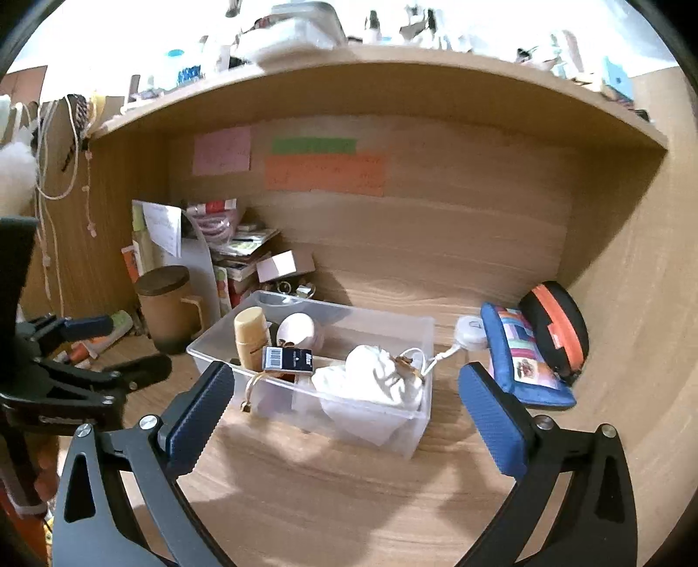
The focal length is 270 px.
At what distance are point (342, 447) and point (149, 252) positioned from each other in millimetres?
428

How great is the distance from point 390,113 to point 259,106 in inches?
7.41

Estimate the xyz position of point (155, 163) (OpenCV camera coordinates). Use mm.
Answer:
(-398, -267, 416)

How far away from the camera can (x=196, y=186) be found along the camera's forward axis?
0.460 m

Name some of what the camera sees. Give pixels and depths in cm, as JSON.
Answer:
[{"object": "black barcoded card", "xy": [288, 359], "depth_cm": 24.4}, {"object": "cream bottle", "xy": [251, 336], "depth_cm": 26.5}, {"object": "brown lidded mug", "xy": [168, 305], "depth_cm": 30.9}, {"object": "blue pouch", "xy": [524, 358], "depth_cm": 27.2}, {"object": "black-orange case", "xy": [556, 327], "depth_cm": 25.3}, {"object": "white cloth", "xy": [375, 380], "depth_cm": 21.2}]

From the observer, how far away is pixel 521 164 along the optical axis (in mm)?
307

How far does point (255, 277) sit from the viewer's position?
0.431 m

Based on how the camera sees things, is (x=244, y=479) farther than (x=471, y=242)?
No

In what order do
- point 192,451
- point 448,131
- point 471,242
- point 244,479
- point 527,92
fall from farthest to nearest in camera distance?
point 471,242 → point 448,131 → point 244,479 → point 527,92 → point 192,451

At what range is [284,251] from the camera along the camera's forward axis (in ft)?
1.546

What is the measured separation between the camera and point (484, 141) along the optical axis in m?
0.311

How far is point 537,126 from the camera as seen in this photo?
229 mm

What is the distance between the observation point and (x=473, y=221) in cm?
36.8

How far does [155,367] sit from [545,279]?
0.512 metres

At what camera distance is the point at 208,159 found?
1.413 feet

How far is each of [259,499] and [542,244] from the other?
1.636 feet

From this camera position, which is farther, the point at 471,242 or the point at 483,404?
the point at 471,242

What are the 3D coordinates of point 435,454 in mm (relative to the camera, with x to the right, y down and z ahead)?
(93, 170, 231)
